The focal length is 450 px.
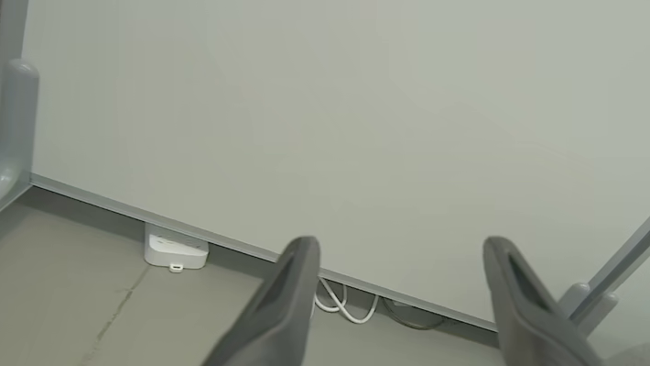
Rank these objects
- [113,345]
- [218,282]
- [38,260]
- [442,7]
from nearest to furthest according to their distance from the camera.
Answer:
1. [442,7]
2. [113,345]
3. [38,260]
4. [218,282]

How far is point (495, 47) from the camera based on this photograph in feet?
1.900

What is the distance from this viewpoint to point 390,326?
32.88 inches

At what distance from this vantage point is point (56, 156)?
707mm

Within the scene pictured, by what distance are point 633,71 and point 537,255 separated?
34.1cm

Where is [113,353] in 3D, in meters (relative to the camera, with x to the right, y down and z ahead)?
(-0.269, 0.221, 0.618)

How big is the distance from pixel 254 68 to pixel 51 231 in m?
0.408

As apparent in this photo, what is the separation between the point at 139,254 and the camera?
0.773 meters

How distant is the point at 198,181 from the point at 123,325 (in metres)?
0.222

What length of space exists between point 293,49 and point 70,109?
0.311 metres

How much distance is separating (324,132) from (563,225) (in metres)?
0.433

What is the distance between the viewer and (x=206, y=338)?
2.235 ft

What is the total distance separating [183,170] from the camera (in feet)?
2.310

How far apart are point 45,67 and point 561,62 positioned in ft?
2.212

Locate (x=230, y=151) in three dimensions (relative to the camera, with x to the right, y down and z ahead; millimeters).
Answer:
(-132, -43, 683)

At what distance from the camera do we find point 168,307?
2.318ft

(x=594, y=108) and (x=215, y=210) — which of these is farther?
(x=215, y=210)

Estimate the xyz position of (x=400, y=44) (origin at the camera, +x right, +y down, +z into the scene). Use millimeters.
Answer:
(99, -180, 590)

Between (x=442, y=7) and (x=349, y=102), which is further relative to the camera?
(x=349, y=102)

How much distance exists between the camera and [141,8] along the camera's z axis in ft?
1.967

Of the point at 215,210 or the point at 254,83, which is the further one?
the point at 215,210

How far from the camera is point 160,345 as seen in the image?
64.9 centimetres

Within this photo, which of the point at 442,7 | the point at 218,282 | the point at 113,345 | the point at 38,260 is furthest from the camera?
the point at 218,282
